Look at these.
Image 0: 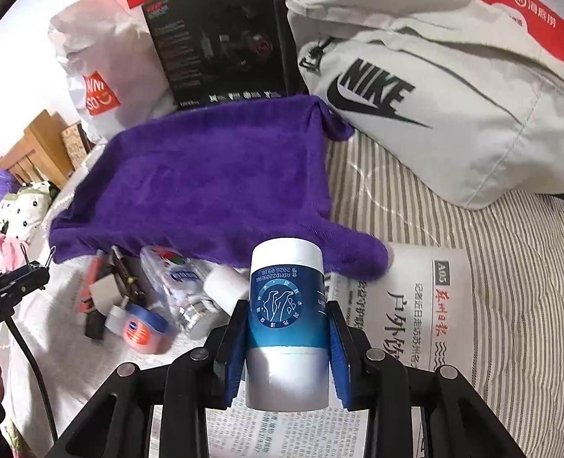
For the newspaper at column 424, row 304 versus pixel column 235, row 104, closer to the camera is the newspaper at column 424, row 304.
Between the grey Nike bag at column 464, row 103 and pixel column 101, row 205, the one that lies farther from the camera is pixel column 101, row 205.
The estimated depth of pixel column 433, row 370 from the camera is 124 millimeters.
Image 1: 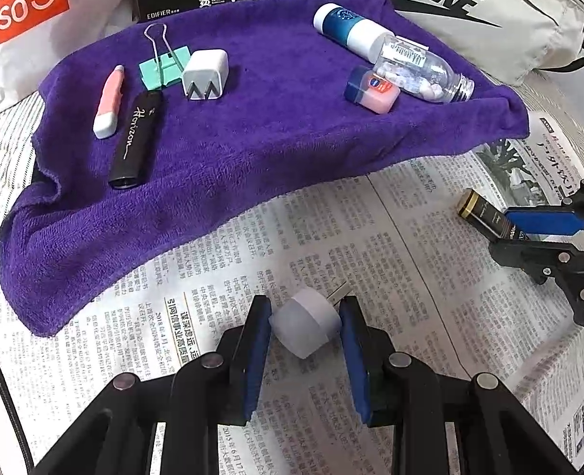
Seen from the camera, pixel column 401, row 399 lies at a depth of 64 millimeters.
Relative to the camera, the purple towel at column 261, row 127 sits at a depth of 170 millimeters.
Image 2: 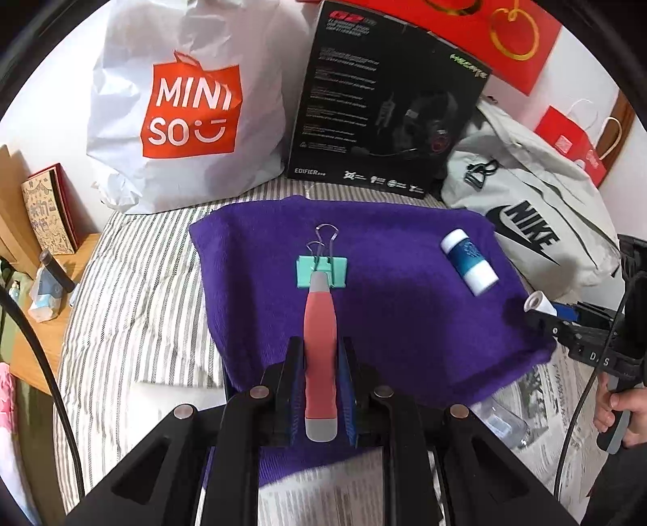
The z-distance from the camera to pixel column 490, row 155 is 258 millimeters.
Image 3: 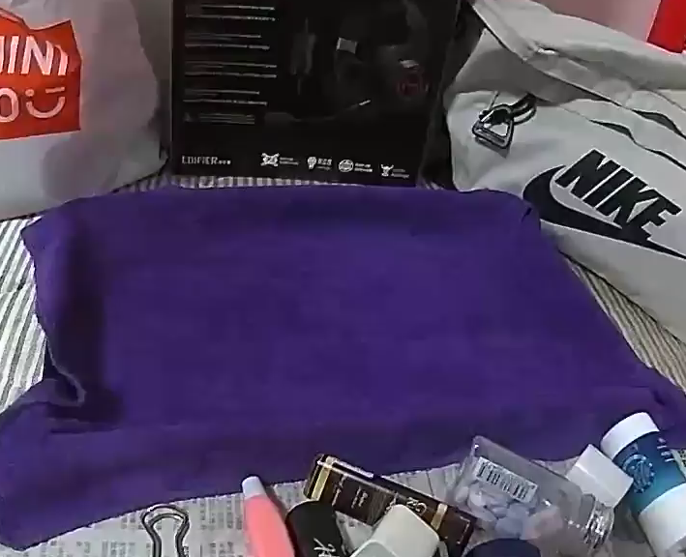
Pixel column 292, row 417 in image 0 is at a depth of 126 millimeters.
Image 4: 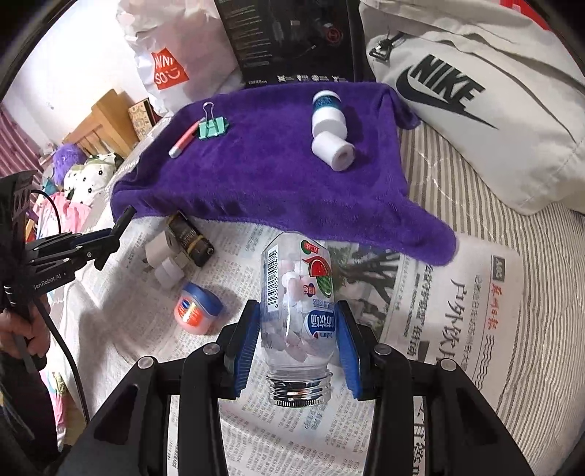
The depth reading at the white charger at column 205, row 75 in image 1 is 164 millimeters.
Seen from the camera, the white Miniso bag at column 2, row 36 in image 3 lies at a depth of 306 millimeters.
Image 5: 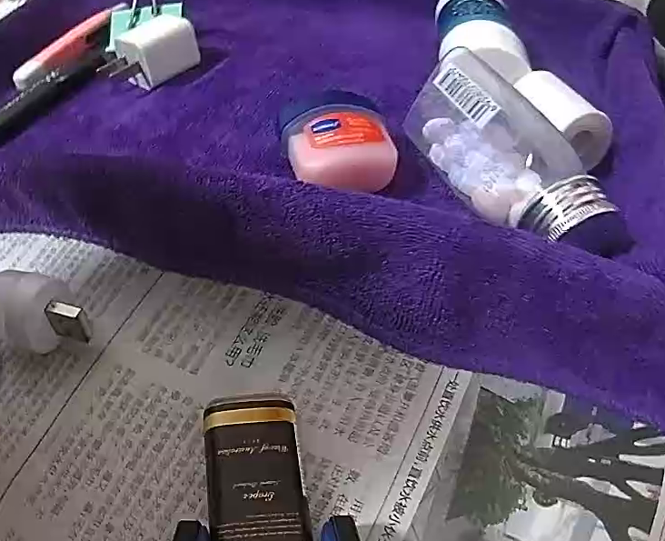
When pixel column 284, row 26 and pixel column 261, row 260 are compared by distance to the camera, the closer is pixel column 261, row 260.
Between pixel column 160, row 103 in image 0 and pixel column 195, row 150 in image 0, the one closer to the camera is pixel column 195, row 150 in image 0.
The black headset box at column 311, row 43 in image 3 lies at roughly 425 millimeters from the camera.
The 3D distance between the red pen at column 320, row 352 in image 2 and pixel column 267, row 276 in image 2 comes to 111 millimeters.
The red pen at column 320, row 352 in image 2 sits 113 millimeters from the camera.
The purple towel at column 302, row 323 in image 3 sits 347 millimeters from the camera.
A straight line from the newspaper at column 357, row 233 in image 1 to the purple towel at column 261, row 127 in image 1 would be 86 millimeters long.
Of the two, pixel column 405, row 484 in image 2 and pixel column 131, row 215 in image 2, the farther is pixel column 131, row 215 in image 2.
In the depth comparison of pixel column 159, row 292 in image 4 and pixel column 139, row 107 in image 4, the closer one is pixel column 159, row 292 in image 4.
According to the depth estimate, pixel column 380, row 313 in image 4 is 143 millimeters from the camera.
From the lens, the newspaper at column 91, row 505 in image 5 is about 120 millimeters away.
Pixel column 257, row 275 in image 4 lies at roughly 175 millimeters from the camera.
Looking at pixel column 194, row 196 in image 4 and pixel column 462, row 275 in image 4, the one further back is pixel column 194, row 196 in image 4.
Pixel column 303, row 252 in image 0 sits 102 millimeters from the camera.
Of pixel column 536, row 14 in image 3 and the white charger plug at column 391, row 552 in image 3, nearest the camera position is the white charger plug at column 391, row 552 in image 3.
